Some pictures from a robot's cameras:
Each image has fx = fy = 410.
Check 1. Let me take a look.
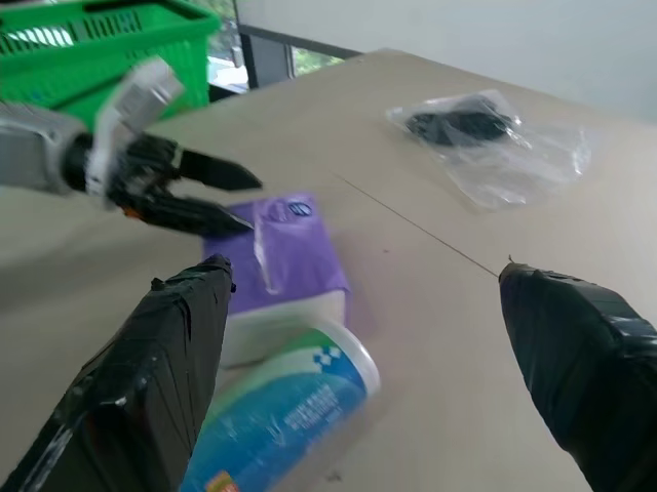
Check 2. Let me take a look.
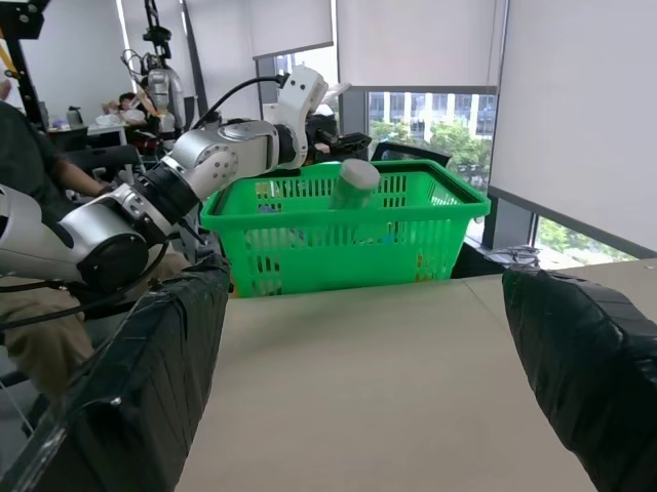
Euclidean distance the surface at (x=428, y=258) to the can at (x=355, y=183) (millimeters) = 151
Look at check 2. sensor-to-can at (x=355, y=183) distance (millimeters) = 591
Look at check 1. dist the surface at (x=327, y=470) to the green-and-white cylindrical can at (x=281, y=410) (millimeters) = 46
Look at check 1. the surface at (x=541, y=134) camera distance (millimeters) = 498
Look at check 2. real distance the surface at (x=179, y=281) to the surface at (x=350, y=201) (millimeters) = 550
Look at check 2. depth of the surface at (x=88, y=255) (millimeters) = 339
